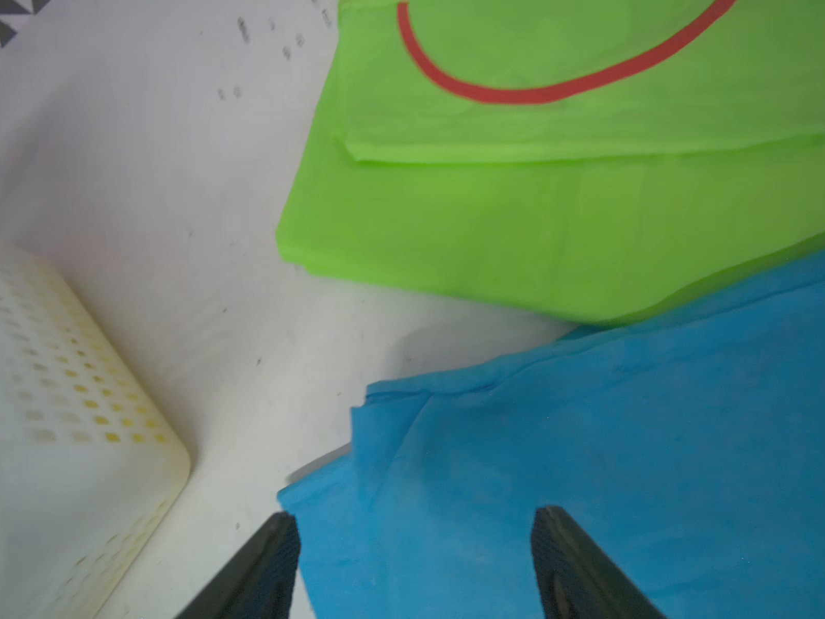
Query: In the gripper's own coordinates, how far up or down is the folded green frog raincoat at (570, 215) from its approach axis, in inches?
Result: 2.3 inches up
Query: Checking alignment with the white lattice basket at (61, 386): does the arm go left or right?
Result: Left
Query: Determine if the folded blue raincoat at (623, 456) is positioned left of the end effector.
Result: No
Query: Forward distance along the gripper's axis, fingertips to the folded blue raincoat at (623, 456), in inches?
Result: 1.2 inches
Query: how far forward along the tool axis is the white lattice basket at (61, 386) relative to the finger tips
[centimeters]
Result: 6.7 centimeters
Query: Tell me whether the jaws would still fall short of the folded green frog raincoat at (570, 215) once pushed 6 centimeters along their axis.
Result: Yes
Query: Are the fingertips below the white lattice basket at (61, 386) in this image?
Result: Yes
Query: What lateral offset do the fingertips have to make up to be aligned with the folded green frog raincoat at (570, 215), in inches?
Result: 2.8 inches right
